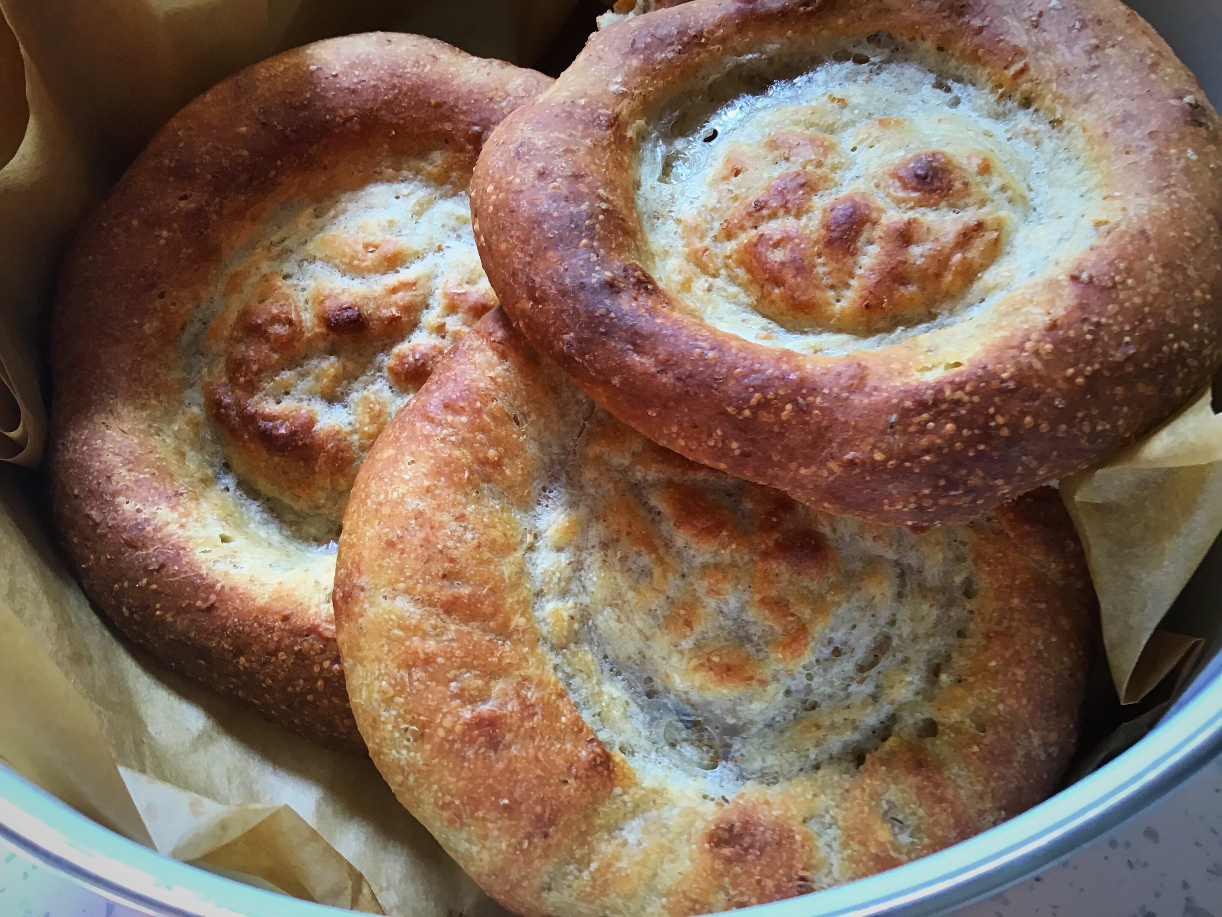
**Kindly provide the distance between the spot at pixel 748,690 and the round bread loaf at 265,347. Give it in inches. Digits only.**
4.4

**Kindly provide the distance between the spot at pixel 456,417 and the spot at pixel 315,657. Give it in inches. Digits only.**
2.0

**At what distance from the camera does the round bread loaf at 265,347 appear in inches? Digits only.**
10.1

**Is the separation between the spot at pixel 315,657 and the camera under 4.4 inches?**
Nope

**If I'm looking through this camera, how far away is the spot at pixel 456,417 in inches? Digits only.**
8.9

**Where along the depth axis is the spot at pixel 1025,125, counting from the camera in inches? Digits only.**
9.0

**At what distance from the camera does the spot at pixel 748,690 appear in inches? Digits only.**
8.7

